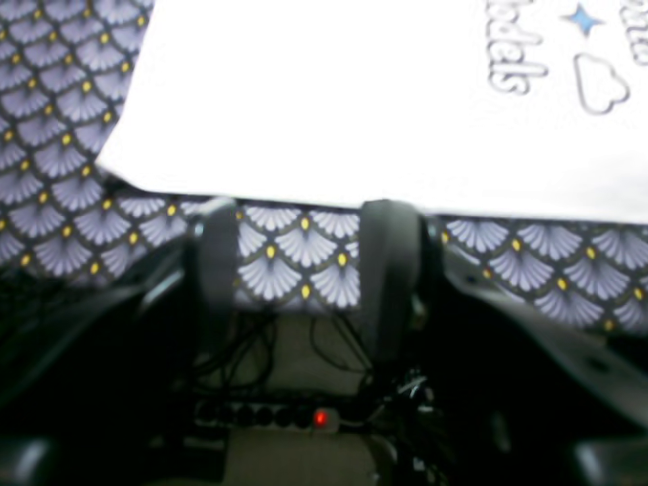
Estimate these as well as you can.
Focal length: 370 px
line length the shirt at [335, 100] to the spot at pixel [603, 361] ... 21.5 cm
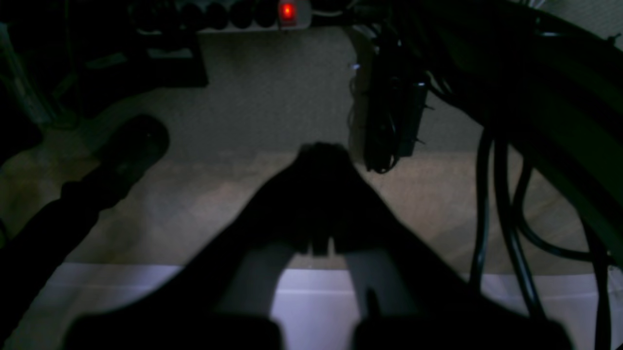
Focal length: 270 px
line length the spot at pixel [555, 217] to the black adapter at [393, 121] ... 78.5 cm
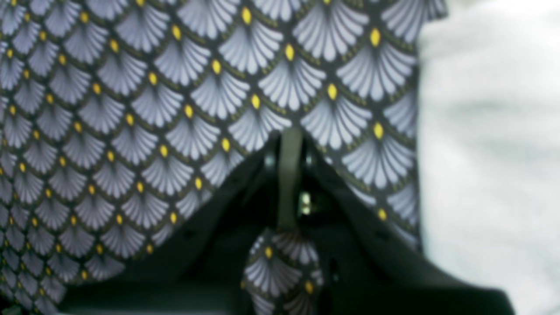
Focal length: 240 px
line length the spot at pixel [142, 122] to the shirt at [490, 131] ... 16.6 cm
